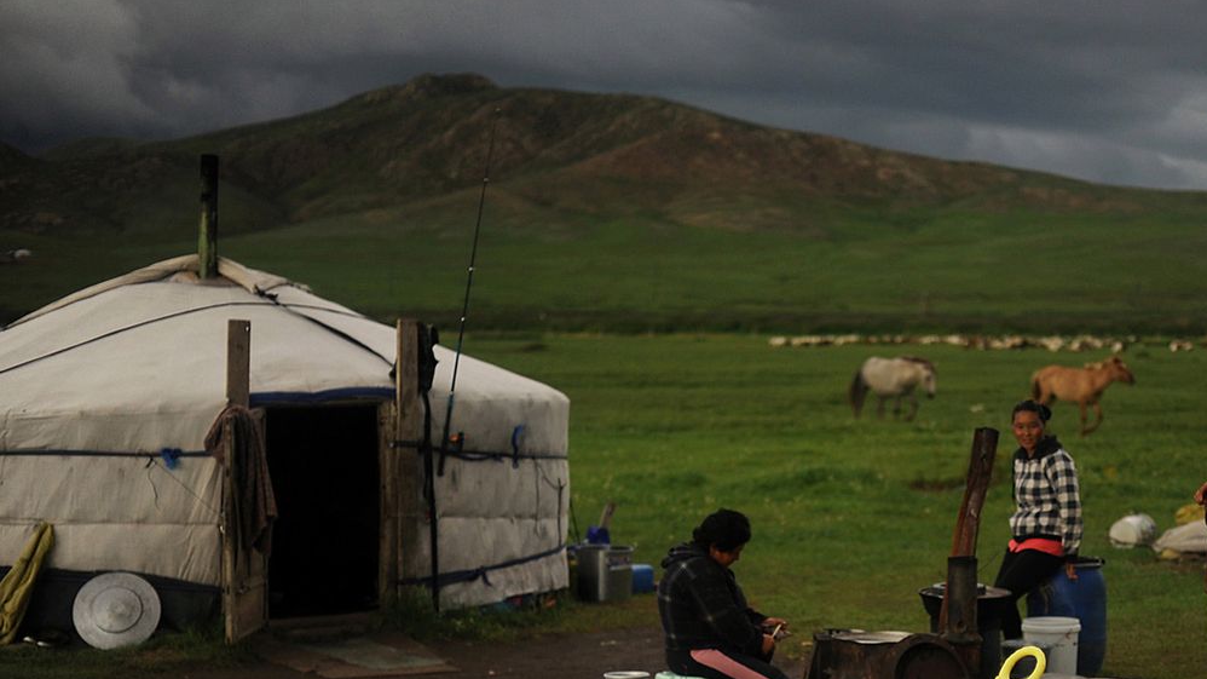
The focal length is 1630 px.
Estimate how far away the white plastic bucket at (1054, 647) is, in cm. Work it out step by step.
Endpoints: (1051, 616), (1051, 673)
Real size ~ 28.3 cm
Size in pixels = 673 - 616 = 57 px
Distance from the camera = focal length * real size / size in pixels = 1630 * 28.3 / 57 = 809.3 cm
